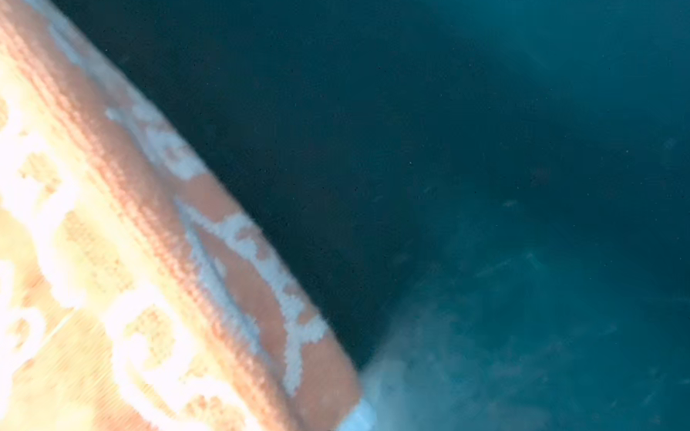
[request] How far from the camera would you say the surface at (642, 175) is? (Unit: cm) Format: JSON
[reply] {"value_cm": 15.1}
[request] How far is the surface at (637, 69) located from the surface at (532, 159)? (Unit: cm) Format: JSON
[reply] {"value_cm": 3.4}
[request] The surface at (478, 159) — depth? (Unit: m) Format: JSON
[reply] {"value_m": 0.157}
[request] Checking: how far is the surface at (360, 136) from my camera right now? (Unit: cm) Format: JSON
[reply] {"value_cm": 16.3}
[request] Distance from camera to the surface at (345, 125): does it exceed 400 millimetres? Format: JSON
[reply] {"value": false}
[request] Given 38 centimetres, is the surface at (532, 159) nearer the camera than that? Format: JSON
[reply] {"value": true}
